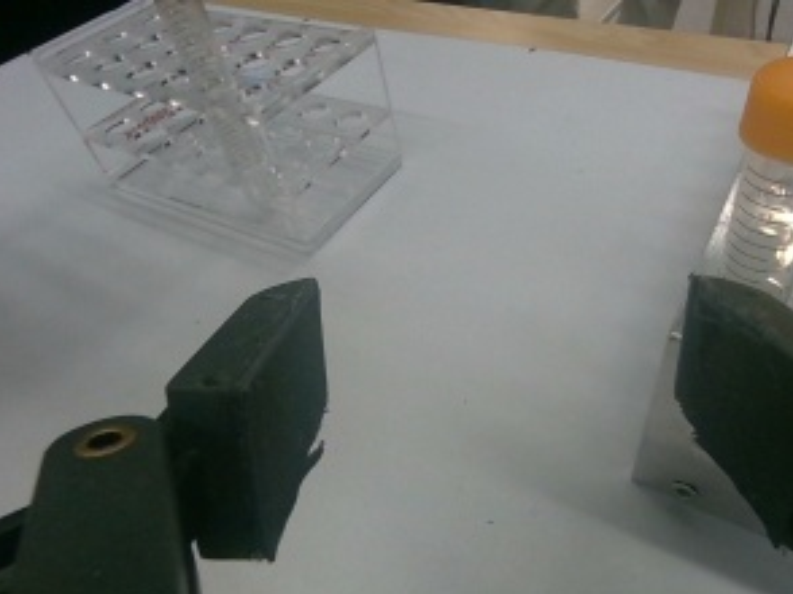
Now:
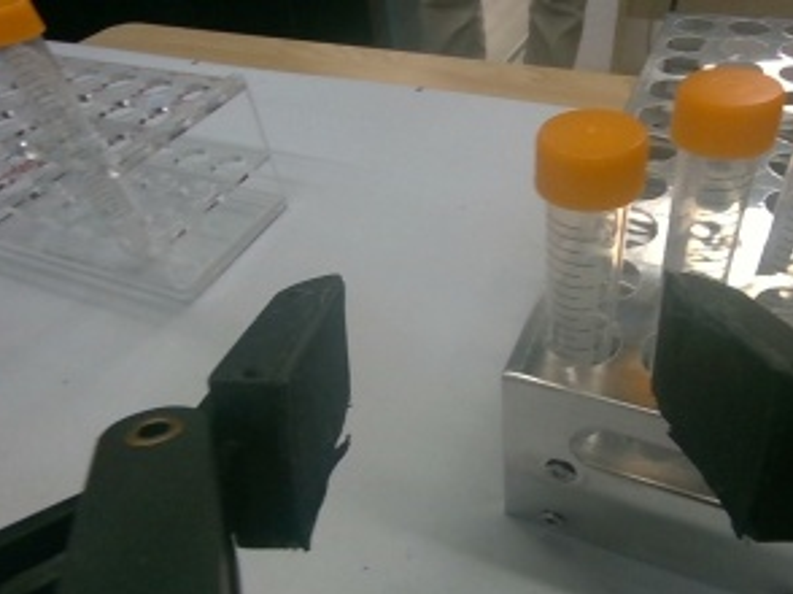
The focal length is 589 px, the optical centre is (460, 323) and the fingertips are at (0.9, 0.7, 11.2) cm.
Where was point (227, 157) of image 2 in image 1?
[348, 113]
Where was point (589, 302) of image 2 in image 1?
[774, 266]
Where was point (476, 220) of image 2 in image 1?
[595, 184]
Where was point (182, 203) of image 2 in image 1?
[307, 156]
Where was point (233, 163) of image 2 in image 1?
[354, 119]
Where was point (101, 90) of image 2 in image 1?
[235, 42]
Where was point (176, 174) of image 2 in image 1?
[300, 128]
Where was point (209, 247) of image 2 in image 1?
[328, 200]
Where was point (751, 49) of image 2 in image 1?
out of view
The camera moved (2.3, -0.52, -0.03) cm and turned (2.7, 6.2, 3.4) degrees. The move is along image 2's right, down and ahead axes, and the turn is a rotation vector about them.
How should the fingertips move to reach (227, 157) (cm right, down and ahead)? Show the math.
Match in image 1: (348, 113)
Lens distortion: small
With the camera's turn undone = (348, 113) rotated by (-2.7, -6.2, -3.4) degrees = (271, 147)
Disparity in x = 271 - 227 = 44 px
Pixels from centre = 271 - 460 = -189 px
Depth = (focal length × move right - pixels from centre × move ahead) / disparity = (589 × 2.3 - (-189) × (-0.03)) / 44 = (1354.7 - 5.67) / 44 = 1349.03 / 44 = 30.7 cm
Right of the camera = (x - centre x) × depth / focal length = (227 - 460) × 30.7 / 589 = -12.1 cm
Down from the camera = (y - centre y) × depth / focal length = (157 - 323) × 30.7 / 589 = -8.7 cm
Offset = (right, down, depth) - fingertips = (-12.1, -8.7, 30.7) - (0.9, 0.7, 11.2) = (-13.0, -9.4, 19.5) cm
Between the fingers? no
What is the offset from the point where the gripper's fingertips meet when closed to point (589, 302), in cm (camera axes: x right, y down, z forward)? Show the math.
Match in image 1: (774, 266)
Lens distortion: small
With the camera's turn undone = (774, 266) rotated by (-2.7, -6.2, -3.4) degrees = (692, 280)
Disparity in x = 692 - 589 = 103 px
Pixels from centre = 692 - 460 = 232 px
Depth = (focal length × move right - pixels from centre × move ahead) / disparity = (589 × 2.3 - 232 × (-0.03)) / 103 = (1354.7 - (-6.96)) / 103 = 1361.66 / 103 = 13.2 cm
Right of the camera = (x - centre x) × depth / focal length = (589 - 460) × 13.2 / 589 = 2.9 cm
Down from the camera = (y - centre y) × depth / focal length = (302 - 323) × 13.2 / 589 = -0.5 cm
Offset = (right, down, depth) - fingertips = (2.9, -0.5, 13.2) - (0.9, 0.7, 11.2) = (2.0, -1.2, 2.0) cm
Between the fingers? no
